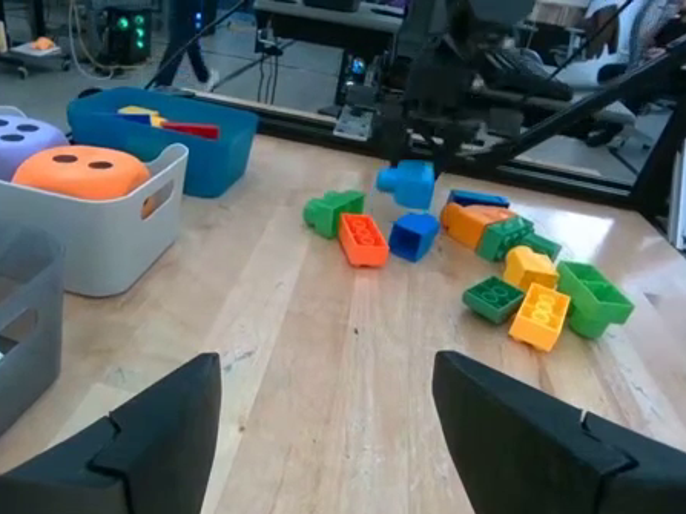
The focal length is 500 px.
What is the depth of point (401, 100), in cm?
50.5
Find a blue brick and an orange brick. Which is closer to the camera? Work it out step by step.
Blue brick: at (416, 227), depth ≈ 47.6 cm
Orange brick: at (539, 321), depth ≈ 38.7 cm
Depths: 38.7 < 47.6
Answer: orange brick
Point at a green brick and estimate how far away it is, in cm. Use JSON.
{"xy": [491, 298], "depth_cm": 41.0}
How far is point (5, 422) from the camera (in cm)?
26.4
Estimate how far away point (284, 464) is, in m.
0.277
